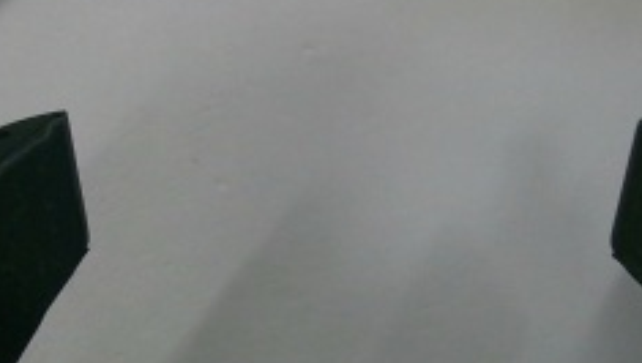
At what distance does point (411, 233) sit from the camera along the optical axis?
130mm

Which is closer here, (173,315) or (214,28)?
(173,315)

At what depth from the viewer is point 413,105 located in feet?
0.469

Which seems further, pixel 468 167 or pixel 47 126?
pixel 468 167

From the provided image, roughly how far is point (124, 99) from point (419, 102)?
0.078 m

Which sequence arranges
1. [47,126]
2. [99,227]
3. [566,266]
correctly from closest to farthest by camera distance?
[47,126] < [566,266] < [99,227]

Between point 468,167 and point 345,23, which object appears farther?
point 345,23

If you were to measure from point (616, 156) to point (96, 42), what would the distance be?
0.453 ft

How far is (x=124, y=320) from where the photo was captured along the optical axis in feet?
0.435

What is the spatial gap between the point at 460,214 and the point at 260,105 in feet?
0.184

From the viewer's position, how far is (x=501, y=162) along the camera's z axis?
0.438 ft

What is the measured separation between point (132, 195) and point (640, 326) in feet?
0.375

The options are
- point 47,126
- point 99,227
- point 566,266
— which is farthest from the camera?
point 99,227

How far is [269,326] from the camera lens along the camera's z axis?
127mm

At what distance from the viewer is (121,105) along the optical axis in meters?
0.157

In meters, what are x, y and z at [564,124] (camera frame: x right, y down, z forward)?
(0.055, -0.013, 0.135)

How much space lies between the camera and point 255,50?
0.157 meters

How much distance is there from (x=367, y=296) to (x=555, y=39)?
0.078 m

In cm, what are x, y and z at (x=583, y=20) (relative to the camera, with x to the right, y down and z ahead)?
(6.4, -4.0, 14.5)

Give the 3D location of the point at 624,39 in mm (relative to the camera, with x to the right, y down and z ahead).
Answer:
(72, -34, 141)

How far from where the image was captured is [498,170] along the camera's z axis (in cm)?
13.3

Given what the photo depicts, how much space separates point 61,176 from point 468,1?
0.359 feet

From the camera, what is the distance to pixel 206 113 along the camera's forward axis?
151 mm
